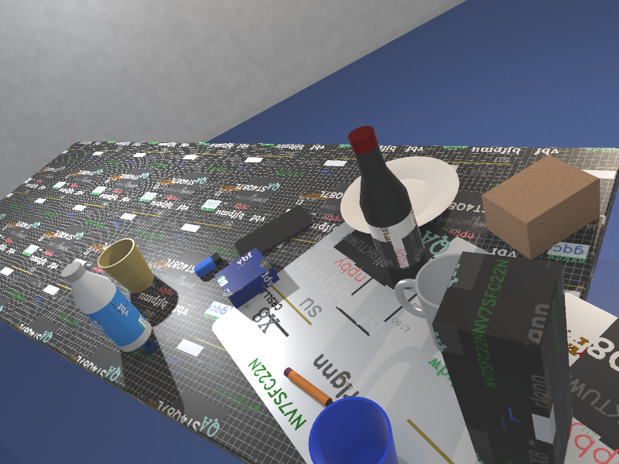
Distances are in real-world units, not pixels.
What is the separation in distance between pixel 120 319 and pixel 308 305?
0.944 feet

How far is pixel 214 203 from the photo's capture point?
3.356ft

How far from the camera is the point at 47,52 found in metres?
2.546

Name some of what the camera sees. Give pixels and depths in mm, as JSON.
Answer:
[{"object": "box", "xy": [508, 356], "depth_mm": 320}]

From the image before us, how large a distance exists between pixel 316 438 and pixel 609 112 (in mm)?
1941

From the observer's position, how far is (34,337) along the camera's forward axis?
2.956 ft

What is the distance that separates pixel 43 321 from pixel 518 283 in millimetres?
890

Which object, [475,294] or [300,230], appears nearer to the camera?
[475,294]

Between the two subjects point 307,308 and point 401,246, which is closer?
point 401,246

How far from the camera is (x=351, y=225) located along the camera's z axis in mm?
770

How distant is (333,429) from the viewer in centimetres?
49.1

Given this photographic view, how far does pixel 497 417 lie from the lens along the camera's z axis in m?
0.386

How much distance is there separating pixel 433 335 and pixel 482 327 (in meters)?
0.243

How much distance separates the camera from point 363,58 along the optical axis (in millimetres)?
3166

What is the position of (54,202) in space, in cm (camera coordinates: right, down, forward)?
(-70.6, -8.2, 135.0)

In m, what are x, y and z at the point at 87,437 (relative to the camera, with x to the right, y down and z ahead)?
(-0.744, 0.689, 1.635)

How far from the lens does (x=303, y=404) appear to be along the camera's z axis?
585 millimetres

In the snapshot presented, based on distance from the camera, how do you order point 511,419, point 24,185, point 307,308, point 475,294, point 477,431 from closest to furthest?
point 475,294
point 511,419
point 477,431
point 307,308
point 24,185
